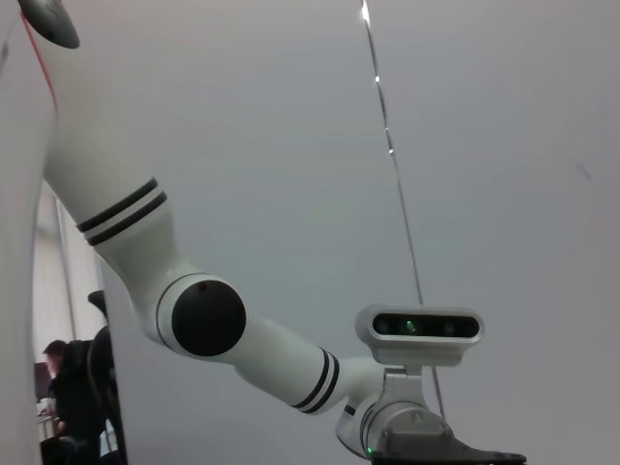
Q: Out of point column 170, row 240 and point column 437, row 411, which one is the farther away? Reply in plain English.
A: Point column 437, row 411 is farther.
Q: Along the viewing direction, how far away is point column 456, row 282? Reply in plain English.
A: Roughly 90.0 cm from the viewpoint.
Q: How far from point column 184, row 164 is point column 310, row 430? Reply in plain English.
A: Straight line: 38.3 cm.
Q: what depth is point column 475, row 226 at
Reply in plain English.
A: I'd say 90.7 cm.
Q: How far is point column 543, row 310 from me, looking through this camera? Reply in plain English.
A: It's 89.7 cm away.
